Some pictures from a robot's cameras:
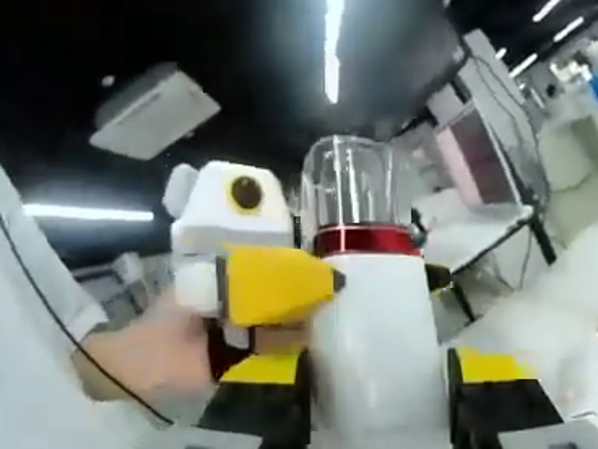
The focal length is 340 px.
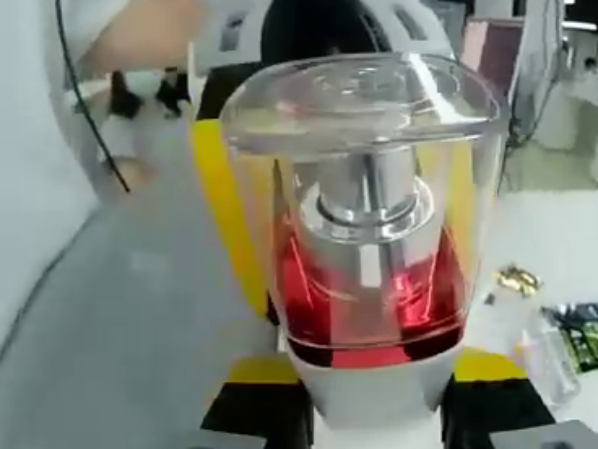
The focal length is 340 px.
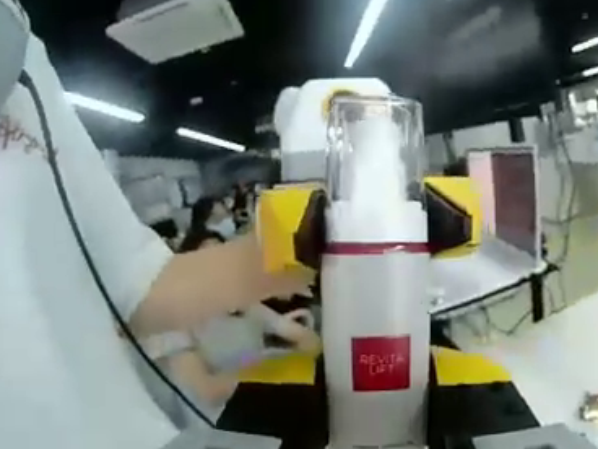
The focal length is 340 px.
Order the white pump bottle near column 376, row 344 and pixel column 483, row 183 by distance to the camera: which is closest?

It's the white pump bottle near column 376, row 344.

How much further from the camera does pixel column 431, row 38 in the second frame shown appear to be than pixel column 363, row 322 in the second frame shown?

Just about 41 millimetres.

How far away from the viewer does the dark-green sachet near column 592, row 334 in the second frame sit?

Depth: 298 millimetres.

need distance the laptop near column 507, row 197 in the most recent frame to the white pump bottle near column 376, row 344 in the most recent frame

I'd say 710 millimetres.

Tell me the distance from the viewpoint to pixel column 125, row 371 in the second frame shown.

Close to 335 millimetres.

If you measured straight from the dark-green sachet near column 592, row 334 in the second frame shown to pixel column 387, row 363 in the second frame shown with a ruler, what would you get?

Close to 426 millimetres.

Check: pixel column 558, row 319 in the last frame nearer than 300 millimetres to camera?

no

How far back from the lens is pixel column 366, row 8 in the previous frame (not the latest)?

The depth is 110 millimetres.

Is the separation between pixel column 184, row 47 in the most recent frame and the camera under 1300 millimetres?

no

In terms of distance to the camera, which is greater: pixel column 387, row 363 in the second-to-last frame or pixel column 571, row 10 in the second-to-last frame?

Pixel column 571, row 10 in the second-to-last frame, I'd say.

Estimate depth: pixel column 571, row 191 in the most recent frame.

The camera is 2699 millimetres from pixel column 571, row 191 in the most recent frame.

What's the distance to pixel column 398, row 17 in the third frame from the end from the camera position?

Close to 555 millimetres.

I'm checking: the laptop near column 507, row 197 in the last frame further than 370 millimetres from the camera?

yes

